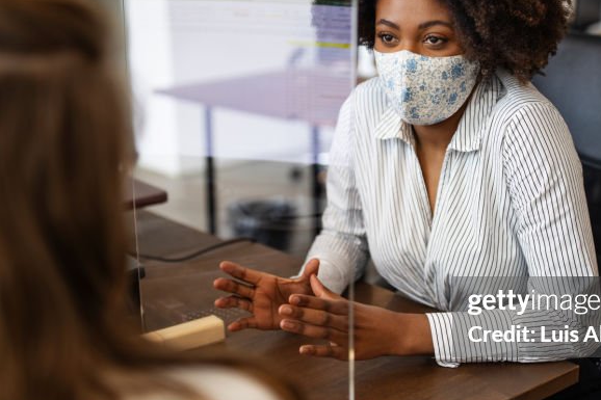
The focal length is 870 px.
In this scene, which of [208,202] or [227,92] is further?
[208,202]

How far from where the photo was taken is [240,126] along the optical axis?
2.35m

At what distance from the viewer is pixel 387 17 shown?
4.41 feet

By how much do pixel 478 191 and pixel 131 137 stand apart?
81 cm

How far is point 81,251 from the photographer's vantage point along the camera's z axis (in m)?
0.58

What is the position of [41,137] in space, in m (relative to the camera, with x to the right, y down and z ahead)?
(-0.16, -0.04, 0.55)

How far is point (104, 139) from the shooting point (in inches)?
22.5

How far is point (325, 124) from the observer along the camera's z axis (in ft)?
5.43

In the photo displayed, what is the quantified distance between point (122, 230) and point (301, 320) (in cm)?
55

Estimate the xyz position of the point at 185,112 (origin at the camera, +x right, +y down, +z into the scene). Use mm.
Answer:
(-328, -250, 2525)

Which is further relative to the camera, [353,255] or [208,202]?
[208,202]

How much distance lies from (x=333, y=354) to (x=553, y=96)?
0.75 meters

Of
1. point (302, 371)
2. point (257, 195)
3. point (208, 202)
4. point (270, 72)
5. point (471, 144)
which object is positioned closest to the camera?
point (302, 371)

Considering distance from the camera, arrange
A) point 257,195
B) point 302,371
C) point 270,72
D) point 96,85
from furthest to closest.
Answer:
point 257,195
point 270,72
point 302,371
point 96,85

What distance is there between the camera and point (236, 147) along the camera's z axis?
2.64 m

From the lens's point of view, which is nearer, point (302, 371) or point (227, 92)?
point (302, 371)

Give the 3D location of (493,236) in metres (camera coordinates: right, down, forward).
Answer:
(0.30, 0.06, 1.34)

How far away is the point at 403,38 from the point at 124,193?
780 mm

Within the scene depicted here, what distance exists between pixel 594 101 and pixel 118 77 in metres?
1.14

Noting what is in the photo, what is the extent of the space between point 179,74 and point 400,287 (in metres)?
1.05

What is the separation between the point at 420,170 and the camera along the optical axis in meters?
1.42

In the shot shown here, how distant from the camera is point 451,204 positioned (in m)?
1.37

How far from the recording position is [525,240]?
1.29m
